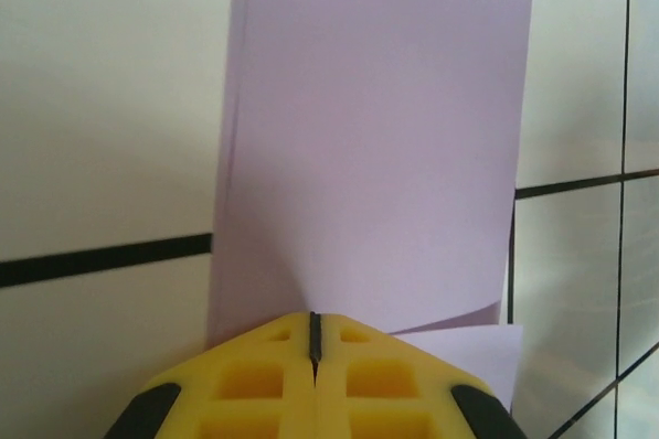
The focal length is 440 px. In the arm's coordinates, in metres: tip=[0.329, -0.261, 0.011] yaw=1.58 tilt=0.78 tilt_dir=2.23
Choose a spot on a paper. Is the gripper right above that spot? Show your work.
Paper: pixel (379, 47)
Spot straight below the gripper: (305, 330)
Error right in the image ≈ 0.021 m
Error up in the image ≈ 0.065 m
Image right, in the arm's axes = (cos(yaw), sin(yaw)) = (cos(1.58), sin(1.58)) = (-0.009, 1.000)
Image up, in the arm's axes = (-sin(yaw), cos(yaw)) = (-1.000, -0.009)
Move = error right × image right + error up × image up = 0.021 × (-0.009, 1.000) + 0.065 × (-1.000, -0.009) = (-0.065, 0.020) m
New position = tip + move = (0.329, -0.261) + (-0.065, 0.020) = (0.264, -0.241) m
Distance to move = √((-0.065)² + 0.020²) = 0.068 m
Lined up (within 0.02 m)? 0.068 ≥ 0.02, so no
